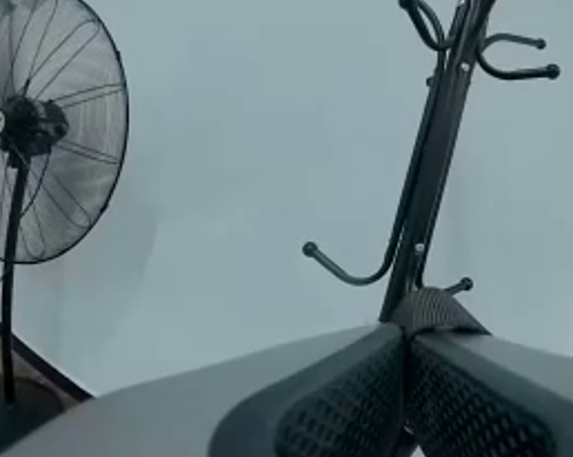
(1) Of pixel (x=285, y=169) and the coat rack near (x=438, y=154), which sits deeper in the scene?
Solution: pixel (x=285, y=169)
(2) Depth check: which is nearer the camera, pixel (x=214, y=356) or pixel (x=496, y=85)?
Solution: pixel (x=496, y=85)
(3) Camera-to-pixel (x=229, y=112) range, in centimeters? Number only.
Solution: 115.2
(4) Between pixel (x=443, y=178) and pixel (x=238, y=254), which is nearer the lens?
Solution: pixel (x=443, y=178)
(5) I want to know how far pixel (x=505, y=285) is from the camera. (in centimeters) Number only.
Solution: 92.0
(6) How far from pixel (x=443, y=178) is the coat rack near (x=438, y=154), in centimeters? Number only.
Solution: 3.5
